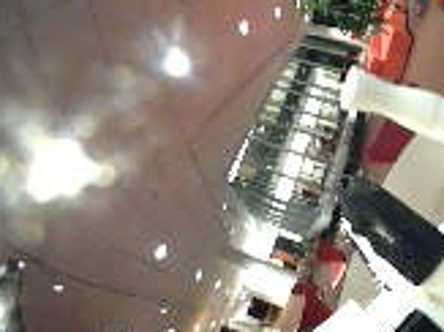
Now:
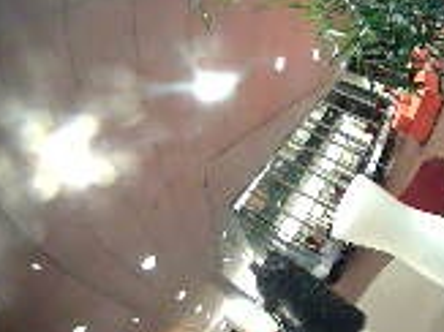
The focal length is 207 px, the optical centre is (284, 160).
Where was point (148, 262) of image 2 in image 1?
[160, 252]
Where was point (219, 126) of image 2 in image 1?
[196, 102]
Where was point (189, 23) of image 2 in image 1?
[147, 4]
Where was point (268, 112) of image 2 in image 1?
[241, 79]
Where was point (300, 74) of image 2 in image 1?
[267, 35]
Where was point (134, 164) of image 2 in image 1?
[124, 158]
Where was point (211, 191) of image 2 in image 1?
[203, 168]
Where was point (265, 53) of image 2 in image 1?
[229, 19]
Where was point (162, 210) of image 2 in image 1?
[161, 197]
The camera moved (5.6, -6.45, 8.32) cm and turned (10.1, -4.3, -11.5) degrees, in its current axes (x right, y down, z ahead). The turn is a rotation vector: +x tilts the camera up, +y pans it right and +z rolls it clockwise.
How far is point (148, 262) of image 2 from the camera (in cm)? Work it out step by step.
Same point in image 1: (160, 252)
Lens distortion: too large to triangulate
Estimated depth ≈ 295.2 cm
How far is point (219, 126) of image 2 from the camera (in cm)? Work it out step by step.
Same point in image 1: (196, 102)
Lens distortion: too large to triangulate
Estimated depth ≈ 327.1 cm
